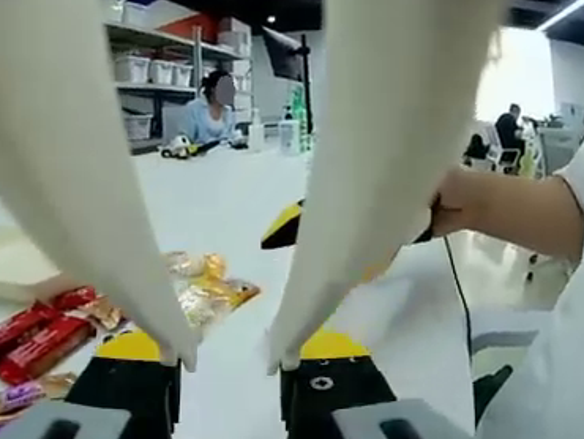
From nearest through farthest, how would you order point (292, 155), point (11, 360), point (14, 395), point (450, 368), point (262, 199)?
1. point (14, 395)
2. point (11, 360)
3. point (450, 368)
4. point (262, 199)
5. point (292, 155)

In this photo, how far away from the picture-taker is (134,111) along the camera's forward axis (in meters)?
2.93

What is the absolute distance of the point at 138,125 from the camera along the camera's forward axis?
279.4 cm

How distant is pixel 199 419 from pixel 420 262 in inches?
11.59

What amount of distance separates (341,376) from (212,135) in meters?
2.39

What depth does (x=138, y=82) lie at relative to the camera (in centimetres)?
261.2

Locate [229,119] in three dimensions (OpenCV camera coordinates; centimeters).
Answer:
(-46.5, -76.2, 242.7)

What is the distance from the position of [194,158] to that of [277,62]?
113.3 centimetres

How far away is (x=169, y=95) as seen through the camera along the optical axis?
3.24 m

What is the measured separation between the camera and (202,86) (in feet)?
7.74

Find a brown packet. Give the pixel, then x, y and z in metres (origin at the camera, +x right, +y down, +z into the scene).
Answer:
[10, 400], at (-0.143, 0.107, 0.112)

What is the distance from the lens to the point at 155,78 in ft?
9.26

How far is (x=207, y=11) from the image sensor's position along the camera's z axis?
3962 millimetres

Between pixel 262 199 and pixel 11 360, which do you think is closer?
pixel 11 360

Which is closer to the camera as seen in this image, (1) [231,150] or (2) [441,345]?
(2) [441,345]

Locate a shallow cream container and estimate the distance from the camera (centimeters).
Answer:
[10,264], 28.0 centimeters

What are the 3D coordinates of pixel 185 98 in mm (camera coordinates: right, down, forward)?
(-1193, -1375, 3485)

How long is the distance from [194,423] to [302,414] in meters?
0.13

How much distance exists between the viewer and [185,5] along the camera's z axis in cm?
364.1
